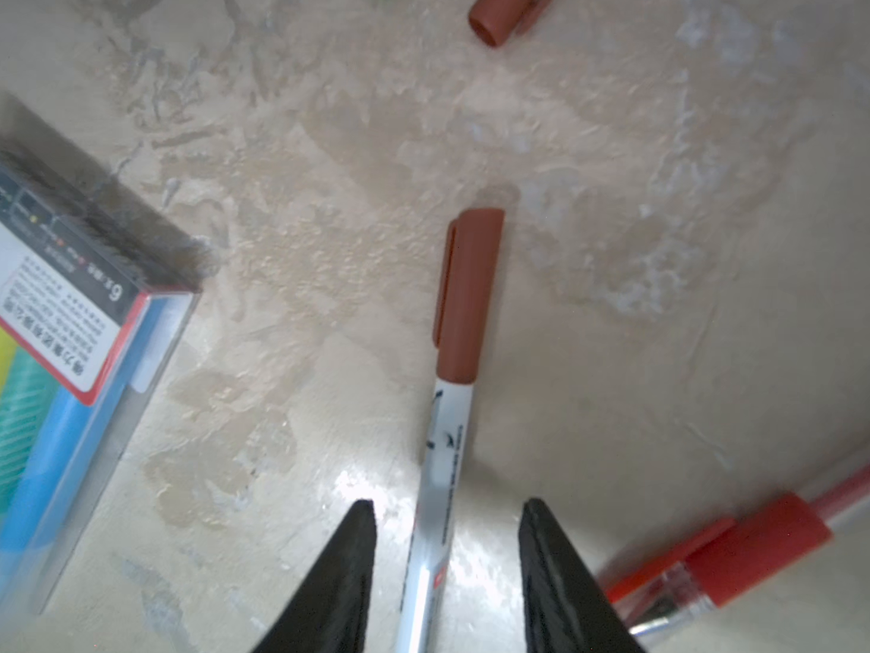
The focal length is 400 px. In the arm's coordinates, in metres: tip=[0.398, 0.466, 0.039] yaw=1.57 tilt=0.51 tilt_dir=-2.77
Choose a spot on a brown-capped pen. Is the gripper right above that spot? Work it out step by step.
Brown-capped pen: at (452, 422)
Spot straight below the gripper: (462, 495)
Gap right in the picture ≈ -0.002 m
Gap up in the picture ≈ 0.021 m
Picture right, in the arm's axes = (cos(yaw), sin(yaw)) = (cos(1.57), sin(1.57)) = (0.001, 1.000)
Picture up, in the arm's axes = (-sin(yaw), cos(yaw)) = (-1.000, 0.001)
Move = gap right × picture right + gap up × picture up = -0.002 × (0.001, 1.000) + 0.021 × (-1.000, 0.001) = (-0.021, -0.002) m
Target = tip + move = (0.398, 0.466) + (-0.021, -0.002) = (0.377, 0.464) m
Length of the move = √((-0.021)² + (-0.002)²) = 0.021 m
Lined up (within 0.02 m)? 0.021 ≥ 0.02, so no
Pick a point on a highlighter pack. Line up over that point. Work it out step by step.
Highlighter pack: at (27, 330)
Spot straight below the gripper: (462, 495)
Gap right in the picture ≈ -0.132 m
Gap up in the picture ≈ 0.042 m
Picture right, in the arm's axes = (cos(yaw), sin(yaw)) = (cos(1.57), sin(1.57)) = (0.001, 1.000)
Picture up, in the arm's axes = (-sin(yaw), cos(yaw)) = (-1.000, 0.001)
Move = gap right × picture right + gap up × picture up = -0.132 × (0.001, 1.000) + 0.042 × (-1.000, 0.001) = (-0.042, -0.132) m
Target = tip + move = (0.398, 0.466) + (-0.042, -0.132) = (0.356, 0.334) m
Length of the move = √((-0.042)² + (-0.132)²) = 0.139 m
Already lined up (within 0.02 m)? 0.139 ≥ 0.02, so no
